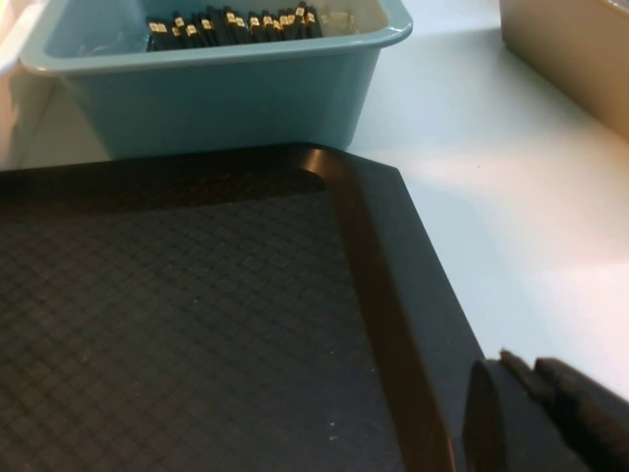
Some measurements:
Is the point at (x=593, y=288) nearer than 10 centimeters to the camera or not?
no
Which object lies further away from the lens, the point at (x=626, y=364) or the blue-grey bin at (x=228, y=99)?
the blue-grey bin at (x=228, y=99)
What's the z-distance of the point at (x=50, y=250) from the camera? Round it.
~33 centimeters
How far is the point at (x=626, y=364) to the blue-grey bin at (x=228, y=99)? Round it.
~25 centimeters
